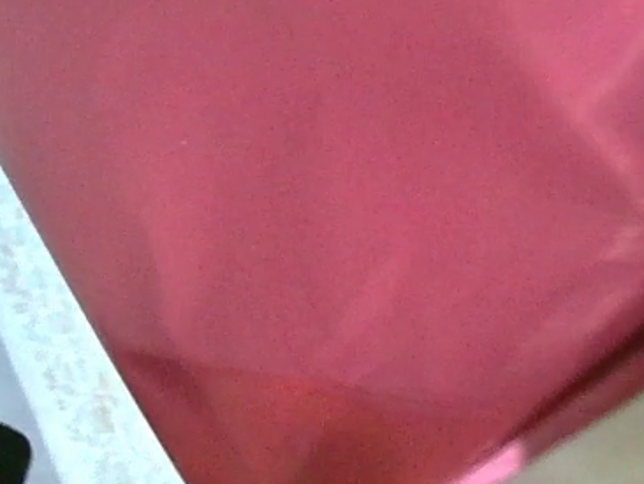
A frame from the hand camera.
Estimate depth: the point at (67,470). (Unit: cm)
approx. 53.9 cm
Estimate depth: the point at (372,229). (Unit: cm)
approx. 9.6 cm
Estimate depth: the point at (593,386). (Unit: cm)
approx. 7.7 cm
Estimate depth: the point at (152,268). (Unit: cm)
approx. 13.2 cm
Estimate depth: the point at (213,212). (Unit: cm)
approx. 11.8 cm
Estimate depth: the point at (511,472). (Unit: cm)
approx. 9.0 cm
